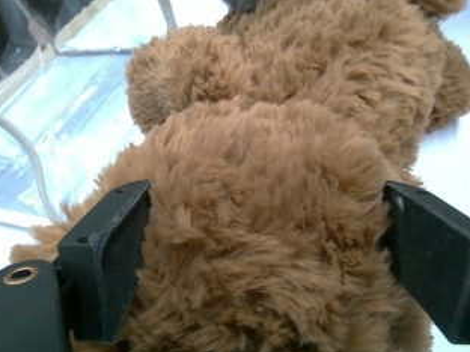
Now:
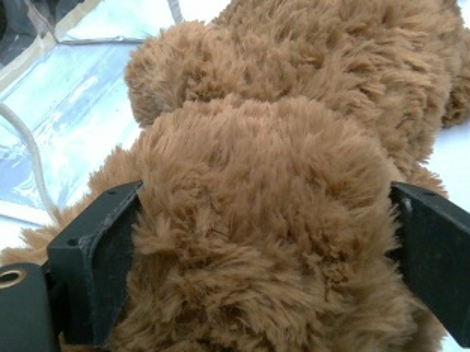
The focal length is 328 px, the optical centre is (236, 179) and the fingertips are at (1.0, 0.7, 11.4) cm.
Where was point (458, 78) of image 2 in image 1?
[438, 89]
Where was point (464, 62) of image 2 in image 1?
[442, 72]
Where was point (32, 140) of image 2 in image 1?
[33, 151]
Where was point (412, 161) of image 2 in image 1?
[401, 164]
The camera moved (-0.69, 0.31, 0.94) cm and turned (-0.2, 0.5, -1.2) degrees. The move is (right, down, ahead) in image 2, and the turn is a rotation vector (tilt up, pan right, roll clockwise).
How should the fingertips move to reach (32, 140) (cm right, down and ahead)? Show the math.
Same point in image 1: (33, 151)
Lens distortion: small
With the camera's turn undone = (33, 151) rotated by (0.2, -0.5, 1.2) degrees = (30, 145)
Disparity in y = 145 - 140 = 5 px, too small to triangulate
Depth by eye: about 20.8 cm
Right of the camera: about -13.1 cm
Down from the camera: about -2.5 cm
Offset = (right, down, depth) - fingertips = (-13.1, -2.5, 20.8) - (1.0, 0.7, 11.4) = (-14.1, -3.2, 9.4) cm
Between the fingers? no
